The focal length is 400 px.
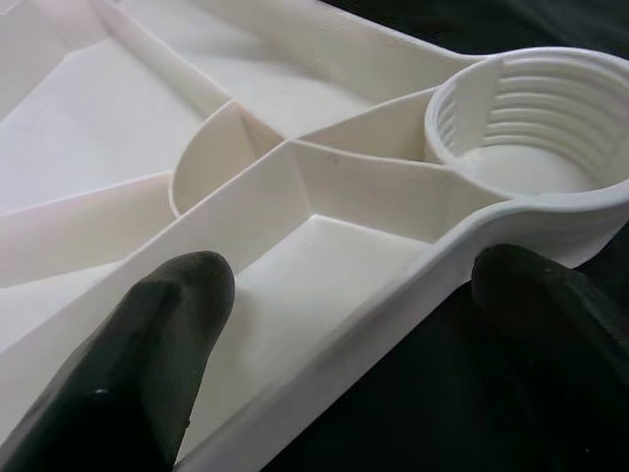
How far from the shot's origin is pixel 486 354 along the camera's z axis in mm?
98

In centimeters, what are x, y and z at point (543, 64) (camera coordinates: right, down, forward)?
(6.2, -4.7, 10.9)

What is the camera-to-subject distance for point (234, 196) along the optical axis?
0.380ft

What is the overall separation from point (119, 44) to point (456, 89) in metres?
0.238

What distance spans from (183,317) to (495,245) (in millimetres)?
64

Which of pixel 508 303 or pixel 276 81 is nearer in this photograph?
pixel 508 303

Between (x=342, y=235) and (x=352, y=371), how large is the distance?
5.1 cm

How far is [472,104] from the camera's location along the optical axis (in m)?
0.121

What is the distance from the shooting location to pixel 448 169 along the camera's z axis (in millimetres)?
96

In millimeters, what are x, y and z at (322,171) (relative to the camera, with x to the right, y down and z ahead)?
(1, -20, 123)

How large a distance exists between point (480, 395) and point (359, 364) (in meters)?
0.032

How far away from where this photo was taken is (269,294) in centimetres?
12.2

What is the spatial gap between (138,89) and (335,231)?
16.2 centimetres

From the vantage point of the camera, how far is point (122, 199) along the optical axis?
0.448ft

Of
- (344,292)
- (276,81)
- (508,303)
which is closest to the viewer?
(508,303)

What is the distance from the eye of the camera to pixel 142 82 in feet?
0.733

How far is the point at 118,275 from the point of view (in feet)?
0.347

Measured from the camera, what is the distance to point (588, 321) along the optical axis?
0.206 feet

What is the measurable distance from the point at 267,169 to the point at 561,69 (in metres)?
0.086

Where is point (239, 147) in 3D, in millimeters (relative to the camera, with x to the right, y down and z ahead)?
(-29, -32, 146)

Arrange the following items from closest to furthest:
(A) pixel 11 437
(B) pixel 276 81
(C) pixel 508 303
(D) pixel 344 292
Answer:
(A) pixel 11 437
(C) pixel 508 303
(D) pixel 344 292
(B) pixel 276 81

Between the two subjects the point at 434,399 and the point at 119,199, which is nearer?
the point at 434,399

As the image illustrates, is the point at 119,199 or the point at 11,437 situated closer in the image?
the point at 11,437
